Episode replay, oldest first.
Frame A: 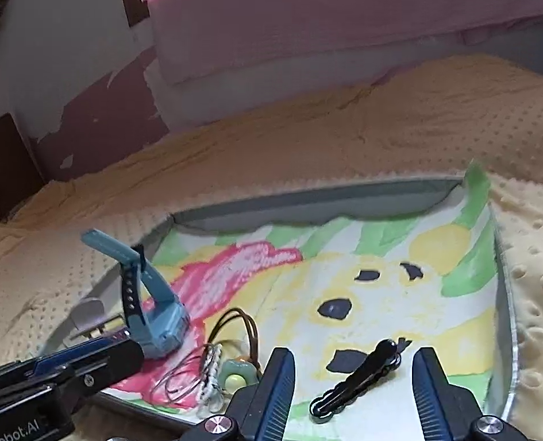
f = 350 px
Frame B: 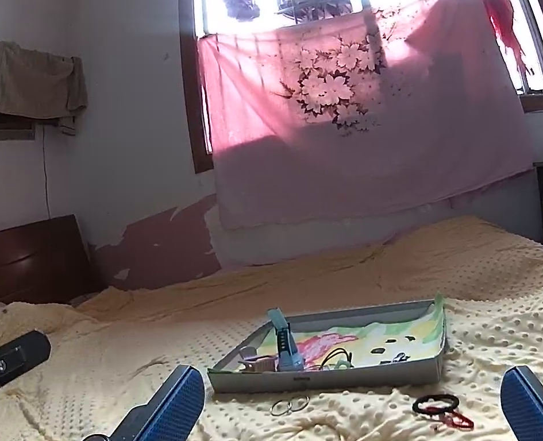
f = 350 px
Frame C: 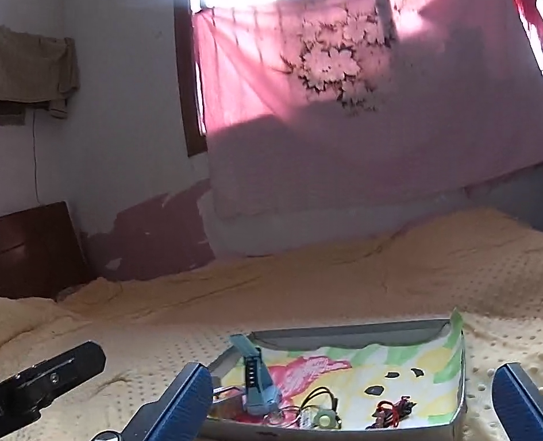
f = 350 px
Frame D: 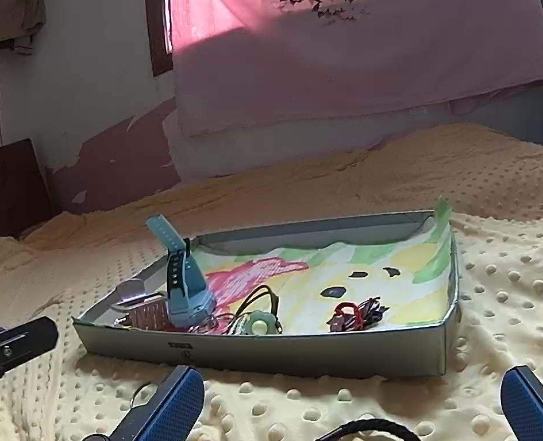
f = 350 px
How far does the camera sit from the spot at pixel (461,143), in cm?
73.4 cm
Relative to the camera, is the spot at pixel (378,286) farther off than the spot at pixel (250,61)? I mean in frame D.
no
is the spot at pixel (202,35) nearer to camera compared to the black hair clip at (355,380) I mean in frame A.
no
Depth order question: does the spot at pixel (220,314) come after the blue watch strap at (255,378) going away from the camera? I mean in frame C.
yes
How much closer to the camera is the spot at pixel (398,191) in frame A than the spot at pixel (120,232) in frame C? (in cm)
140.5 cm
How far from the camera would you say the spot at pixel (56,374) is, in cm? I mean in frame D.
28.5 cm
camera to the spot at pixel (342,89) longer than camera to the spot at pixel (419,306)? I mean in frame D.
yes
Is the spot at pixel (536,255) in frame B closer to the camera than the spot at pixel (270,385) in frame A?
no
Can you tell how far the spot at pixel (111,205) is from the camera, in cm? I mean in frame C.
170.7 cm
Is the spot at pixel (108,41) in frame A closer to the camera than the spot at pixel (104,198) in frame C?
yes
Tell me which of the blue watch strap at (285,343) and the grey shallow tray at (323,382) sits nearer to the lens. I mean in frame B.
the grey shallow tray
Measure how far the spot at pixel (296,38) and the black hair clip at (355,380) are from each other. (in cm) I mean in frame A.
103.5 cm
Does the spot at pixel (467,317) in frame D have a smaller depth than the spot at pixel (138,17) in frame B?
yes
